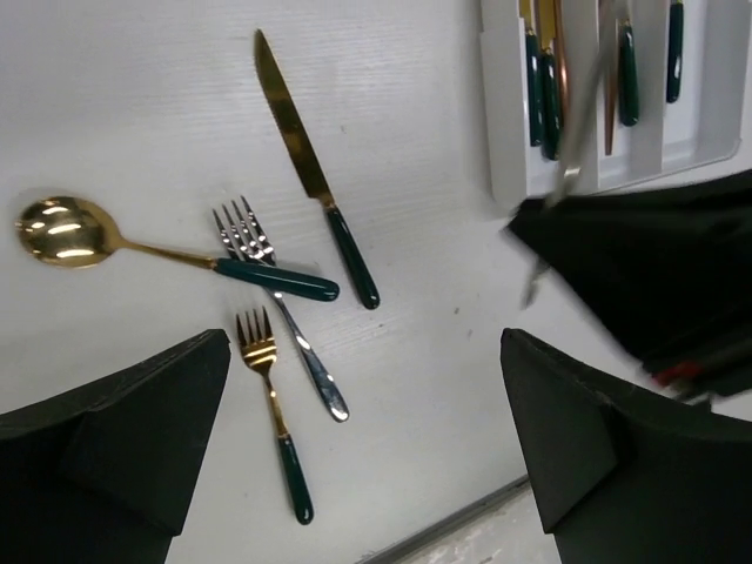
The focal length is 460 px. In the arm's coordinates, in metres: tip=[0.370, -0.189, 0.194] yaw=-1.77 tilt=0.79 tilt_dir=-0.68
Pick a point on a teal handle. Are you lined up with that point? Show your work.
Teal handle: at (301, 284)
Going straight down, the gripper lands at: (261, 266)
Error right in the picture ≈ 0.025 m
Error up in the picture ≈ -0.014 m
Picture right, in the arm's axes = (cos(yaw), sin(yaw)) = (cos(-1.77), sin(-1.77)) = (-0.198, -0.980)
Picture up, in the arm's axes = (-sin(yaw), cos(yaw)) = (0.980, -0.198)
Move = error right × picture right + error up × picture up = 0.025 × (-0.198, -0.980) + (-0.014) × (0.980, -0.198) = (-0.019, -0.022) m
Target = tip + move = (0.370, -0.189) + (-0.019, -0.022) = (0.351, -0.211) m
Distance to move = √((-0.019)² + (-0.022)²) = 0.029 m
Lined up (within 0.02 m)? 0.029 ≥ 0.02, so no
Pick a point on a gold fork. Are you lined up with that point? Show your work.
Gold fork: at (256, 347)
Going straight down, the gripper lands at: (261, 266)
Error right in the picture ≈ -0.004 m
Error up in the picture ≈ -0.058 m
Picture right, in the arm's axes = (cos(yaw), sin(yaw)) = (cos(-1.77), sin(-1.77)) = (-0.198, -0.980)
Picture up, in the arm's axes = (-sin(yaw), cos(yaw)) = (0.980, -0.198)
Move = error right × picture right + error up × picture up = -0.004 × (-0.198, -0.980) + (-0.058) × (0.980, -0.198) = (-0.056, 0.015) m
Target = tip + move = (0.370, -0.189) + (-0.056, 0.015) = (0.314, -0.174) m
Distance to move = √((-0.056)² + 0.015²) = 0.058 m
Lined up (within 0.02 m)? 0.058 ≥ 0.02, so no
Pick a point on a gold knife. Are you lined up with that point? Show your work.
Gold knife: at (299, 146)
Going straight down, the gripper lands at: (261, 266)
Error right in the picture ≈ 0.030 m
Error up in the picture ≈ 0.075 m
Picture right, in the arm's axes = (cos(yaw), sin(yaw)) = (cos(-1.77), sin(-1.77)) = (-0.198, -0.980)
Picture up, in the arm's axes = (-sin(yaw), cos(yaw)) = (0.980, -0.198)
Move = error right × picture right + error up × picture up = 0.030 × (-0.198, -0.980) + 0.075 × (0.980, -0.198) = (0.068, -0.044) m
Target = tip + move = (0.370, -0.189) + (0.068, -0.044) = (0.438, -0.233) m
Distance to move = √(0.068² + (-0.044)²) = 0.081 m
Lined up (within 0.02 m)? 0.081 ≥ 0.02, so no
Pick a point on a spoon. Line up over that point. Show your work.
Spoon: at (66, 232)
Going straight down, the gripper lands at: (261, 266)
Error right in the picture ≈ -0.103 m
Error up in the picture ≈ 0.026 m
Picture right, in the arm's axes = (cos(yaw), sin(yaw)) = (cos(-1.77), sin(-1.77)) = (-0.198, -0.980)
Picture up, in the arm's axes = (-sin(yaw), cos(yaw)) = (0.980, -0.198)
Move = error right × picture right + error up × picture up = -0.103 × (-0.198, -0.980) + 0.026 × (0.980, -0.198) = (0.046, 0.096) m
Target = tip + move = (0.370, -0.189) + (0.046, 0.096) = (0.416, -0.093) m
Distance to move = √(0.046² + 0.096²) = 0.106 m
Lined up already (within 0.02 m)? 0.106 ≥ 0.02, so no
